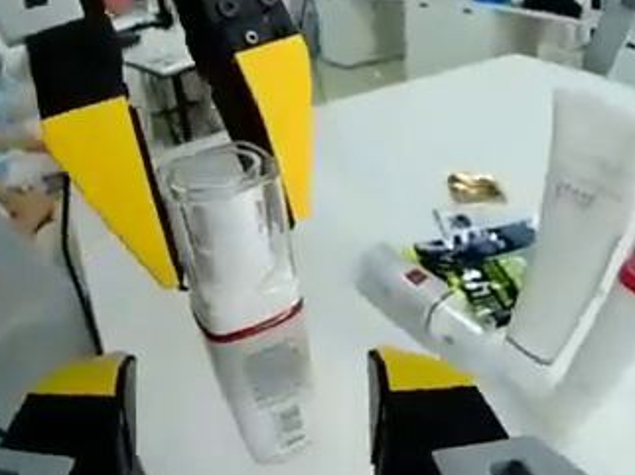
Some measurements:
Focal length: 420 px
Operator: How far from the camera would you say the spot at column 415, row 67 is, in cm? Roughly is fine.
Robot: 296 cm.
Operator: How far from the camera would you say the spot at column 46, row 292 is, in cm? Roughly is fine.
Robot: 30 cm.
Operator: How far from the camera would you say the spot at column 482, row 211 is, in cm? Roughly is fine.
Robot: 43 cm.
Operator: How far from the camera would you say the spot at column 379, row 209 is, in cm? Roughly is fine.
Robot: 45 cm.
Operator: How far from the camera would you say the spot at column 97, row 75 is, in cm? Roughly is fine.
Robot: 8 cm.
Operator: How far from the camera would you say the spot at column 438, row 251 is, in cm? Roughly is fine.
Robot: 38 cm.
